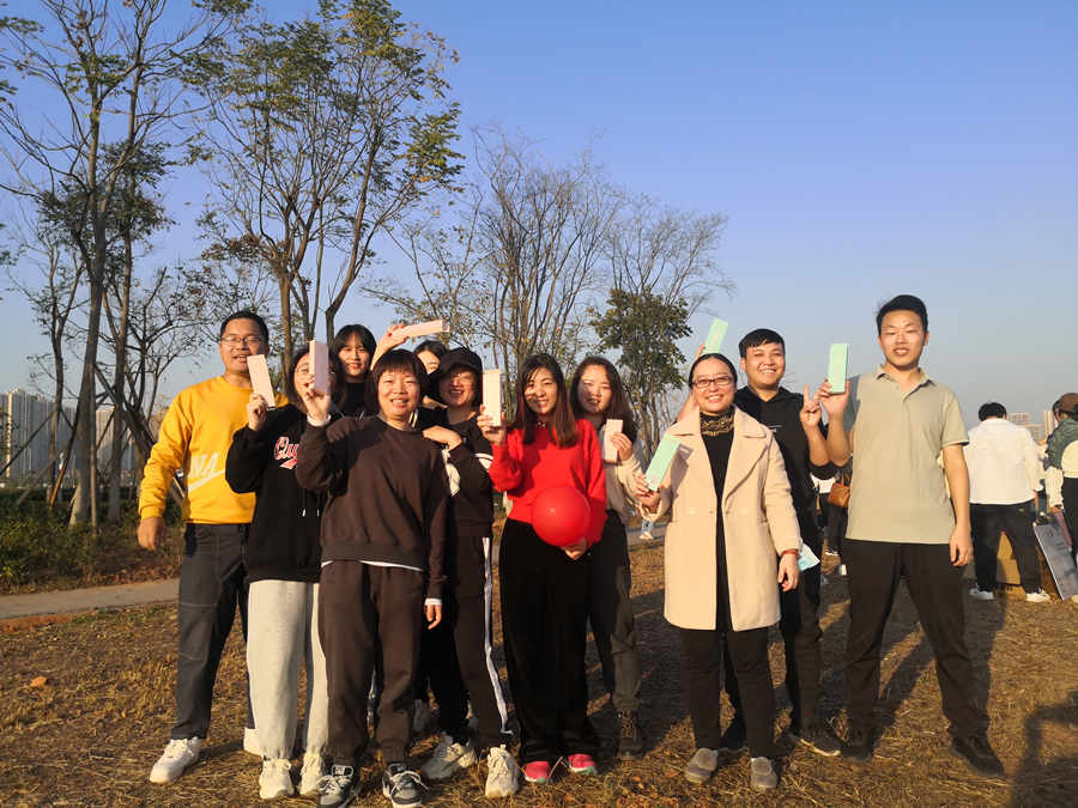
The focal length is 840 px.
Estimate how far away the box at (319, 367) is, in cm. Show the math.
Opposite edges: (318, 341), (321, 394)
Actual span ≈ 18.3 cm
Span in the image = √((321 − 318)² + (394 − 341)²) = 53 px
Distance = focal length × actual span / span in the image = 840 × 18.3 / 53 = 290.0 cm
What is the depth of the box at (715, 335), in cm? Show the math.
Opposite edges: (721, 319), (709, 353)
Actual span ≈ 15.1 cm
Span in the image = √((721 − 709)² + (353 − 319)²) = 36 px
Distance = focal length × actual span / span in the image = 840 × 15.1 / 36 = 352.3 cm
